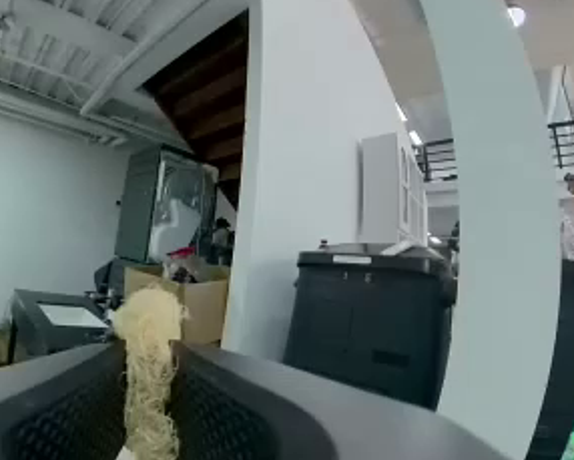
[request] For this image, is the camera closer to the surface at (378, 205) or not, when compared with the surface at (53, 217)? Write 1 for yes and 0 for no.
[reply] 1
[request] distance from camera to the surface at (107, 324) (feet)?
[reply] 4.2 ft
[request] The surface at (59, 163) is further than the surface at (298, 336) by how much (feet)?
[reply] 4.9 ft
[request] Depth estimate for the surface at (314, 183), please. Answer in feet.
[reply] 5.7 ft
[request] i need the depth for the surface at (217, 115)
Answer in feet.
[reply] 8.5 ft
[request] In three-dimensional space, how far apart are the surface at (59, 163) and the surface at (314, 183) (feet)?
[reply] 9.5 ft
